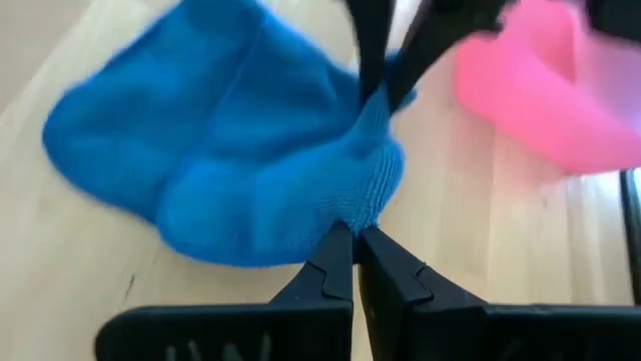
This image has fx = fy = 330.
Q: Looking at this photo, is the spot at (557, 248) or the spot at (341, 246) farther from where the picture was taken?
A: spot at (557, 248)
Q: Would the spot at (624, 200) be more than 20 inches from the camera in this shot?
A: no
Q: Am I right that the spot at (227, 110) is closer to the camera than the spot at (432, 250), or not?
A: yes
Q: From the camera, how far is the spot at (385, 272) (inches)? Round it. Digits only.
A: 3
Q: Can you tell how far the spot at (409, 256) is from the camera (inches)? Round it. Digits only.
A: 3
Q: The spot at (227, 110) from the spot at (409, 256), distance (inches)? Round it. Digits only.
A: 5
